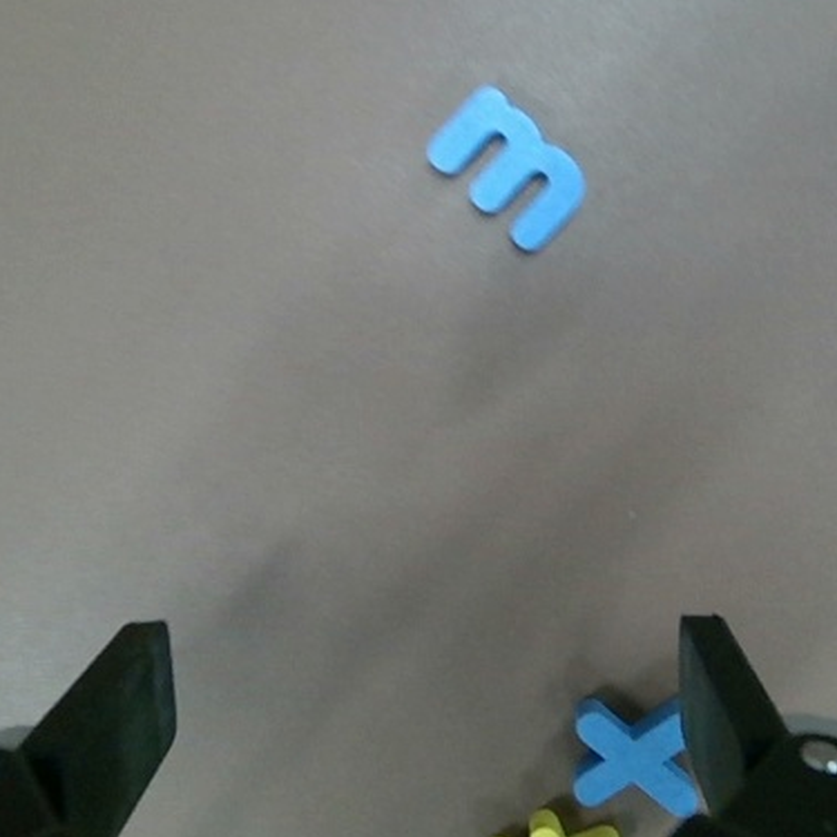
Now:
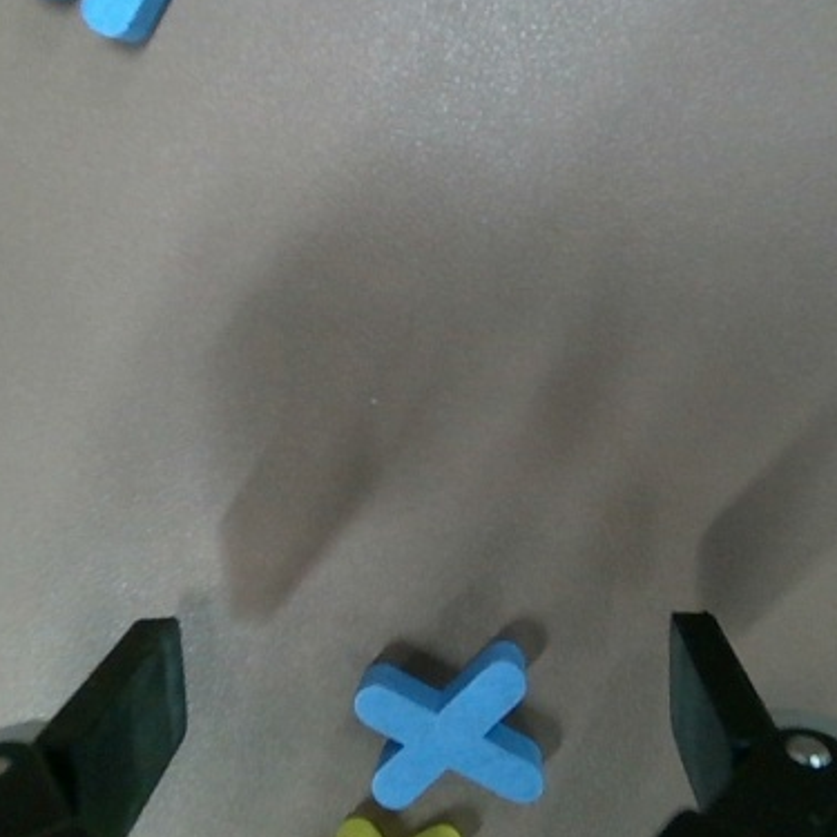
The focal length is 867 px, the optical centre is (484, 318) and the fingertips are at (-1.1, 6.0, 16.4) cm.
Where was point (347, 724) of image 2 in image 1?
[559, 738]
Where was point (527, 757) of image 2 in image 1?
[689, 782]
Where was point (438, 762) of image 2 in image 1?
[626, 776]
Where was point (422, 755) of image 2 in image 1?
[617, 769]
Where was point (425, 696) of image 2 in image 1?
[623, 727]
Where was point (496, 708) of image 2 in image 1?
[676, 744]
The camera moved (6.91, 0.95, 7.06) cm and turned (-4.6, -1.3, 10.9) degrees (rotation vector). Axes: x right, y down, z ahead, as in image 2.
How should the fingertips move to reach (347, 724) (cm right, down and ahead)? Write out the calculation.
Match in image 1: (559, 738)
Lens distortion: small
With the camera's turn undone = (559, 738) rotated by (4.6, 1.3, -10.9) degrees = (645, 634)
Shift in x = 645 - 347 = 298 px
Pixels from centre = 645 - 484 = 161 px
Depth = (focal length * move right - pixels from centre * move ahead) / shift = (867 * 6.91 - 161 * 7.06) / 298 = (5990.97 - 1136.66) / 298 = 4854.31 / 298 = 16.3 cm
Right of the camera = (x - centre x) * depth / focal length = (347 - 484) * 16.3 / 867 = -2.6 cm
Down from the camera = (y - centre y) * depth / focal length = (724 - 318) * 16.3 / 867 = 7.6 cm
Offset = (right, down, depth) - fingertips = (-2.6, 7.6, 16.3) - (-1.1, 6.0, 16.4) = (-1.5, 1.6, -0.1) cm
Between the fingers? maybe
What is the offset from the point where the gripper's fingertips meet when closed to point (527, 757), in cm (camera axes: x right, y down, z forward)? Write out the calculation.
Match in image 1: (689, 782)
Lens distortion: small
With the camera's turn undone = (689, 782) rotated by (4.6, 1.3, -10.9) degrees = (777, 652)
Shift in x = 777 - 527 = 250 px
Pixels from centre = 777 - 484 = 293 px
Depth = (focal length * move right - pixels from centre * move ahead) / shift = (867 * 6.91 - 293 * 7.06) / 250 = (5990.97 - 2068.58) / 250 = 3922.39 / 250 = 15.7 cm
Right of the camera = (x - centre x) * depth / focal length = (527 - 484) * 15.7 / 867 = 0.8 cm
Down from the camera = (y - centre y) * depth / focal length = (757 - 318) * 15.7 / 867 = 7.9 cm
Offset = (right, down, depth) - fingertips = (0.8, 7.9, 15.7) - (-1.1, 6.0, 16.4) = (1.9, 1.9, -0.7) cm
Between the fingers? no
